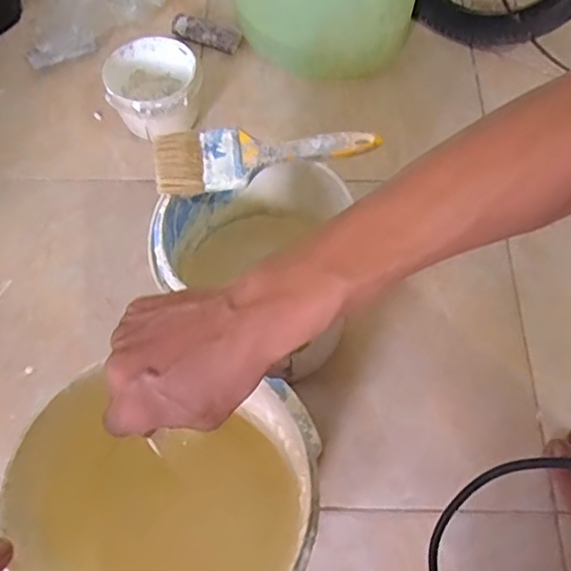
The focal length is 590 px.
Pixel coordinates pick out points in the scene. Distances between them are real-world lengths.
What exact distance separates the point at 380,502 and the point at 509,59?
23.97 inches

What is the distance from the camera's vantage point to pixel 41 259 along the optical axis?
2.259 ft

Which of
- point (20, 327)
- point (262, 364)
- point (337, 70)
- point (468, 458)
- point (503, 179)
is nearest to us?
point (503, 179)

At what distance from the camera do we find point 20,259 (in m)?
0.69

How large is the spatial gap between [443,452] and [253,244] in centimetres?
29.4

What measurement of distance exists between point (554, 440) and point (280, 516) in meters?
0.28

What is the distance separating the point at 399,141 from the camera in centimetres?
75.5

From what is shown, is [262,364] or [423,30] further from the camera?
[423,30]

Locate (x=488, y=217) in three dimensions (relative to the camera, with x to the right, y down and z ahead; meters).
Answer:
(0.106, -0.035, 0.308)

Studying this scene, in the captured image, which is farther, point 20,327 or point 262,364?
point 20,327

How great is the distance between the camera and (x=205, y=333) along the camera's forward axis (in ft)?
1.06

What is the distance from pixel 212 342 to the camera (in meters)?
0.32

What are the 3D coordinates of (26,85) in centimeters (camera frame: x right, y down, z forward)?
(-35.8, -27.7, 82.1)

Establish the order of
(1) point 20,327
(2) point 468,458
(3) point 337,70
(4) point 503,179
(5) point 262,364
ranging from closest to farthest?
(4) point 503,179, (5) point 262,364, (2) point 468,458, (1) point 20,327, (3) point 337,70

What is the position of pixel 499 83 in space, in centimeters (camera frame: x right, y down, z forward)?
(29.7, -28.1, 82.5)

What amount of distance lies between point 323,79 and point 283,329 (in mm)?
560

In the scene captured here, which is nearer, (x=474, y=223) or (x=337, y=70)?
(x=474, y=223)

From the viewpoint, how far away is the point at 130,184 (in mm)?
730

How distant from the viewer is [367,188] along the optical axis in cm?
73.4

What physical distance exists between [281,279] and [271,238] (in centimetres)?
33.0

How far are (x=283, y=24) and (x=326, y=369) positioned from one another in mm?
432

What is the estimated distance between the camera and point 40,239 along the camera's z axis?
0.70m

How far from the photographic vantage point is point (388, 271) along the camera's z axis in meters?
0.31
